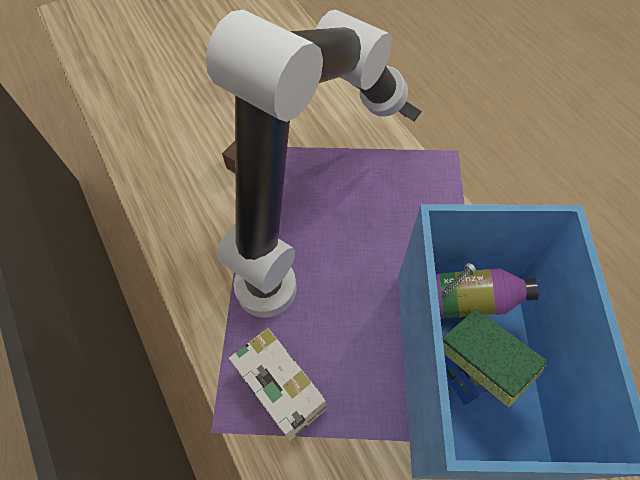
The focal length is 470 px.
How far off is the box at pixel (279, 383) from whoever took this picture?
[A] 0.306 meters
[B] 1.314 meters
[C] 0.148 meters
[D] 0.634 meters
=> [D]
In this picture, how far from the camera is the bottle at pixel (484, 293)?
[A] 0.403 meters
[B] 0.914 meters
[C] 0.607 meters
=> [C]
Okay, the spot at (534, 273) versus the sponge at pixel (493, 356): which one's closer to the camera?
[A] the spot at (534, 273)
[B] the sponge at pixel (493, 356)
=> [B]
